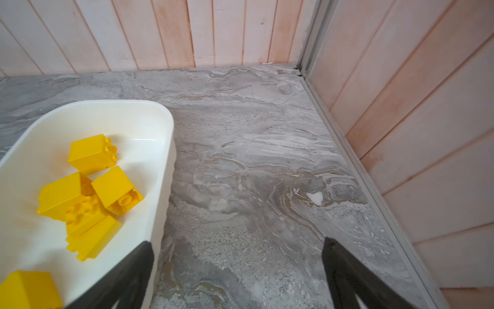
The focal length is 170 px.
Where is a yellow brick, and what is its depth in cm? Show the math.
Location: (119, 195)
Edges: (102, 175), (129, 209)
Apparent size = sqrt((129 - 102)^2 + (209 - 175)^2) = 43 px
Physical size: about 4.9 cm
Depth = focal length * physical size / apparent size = 170 * 4.9 / 43 = 19.4 cm
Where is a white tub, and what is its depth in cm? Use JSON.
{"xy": [136, 123], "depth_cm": 24.9}
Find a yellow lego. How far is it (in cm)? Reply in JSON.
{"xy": [91, 156], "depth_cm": 22.4}
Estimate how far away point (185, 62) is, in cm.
42.6
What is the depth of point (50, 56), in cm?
37.8
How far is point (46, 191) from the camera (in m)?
0.19
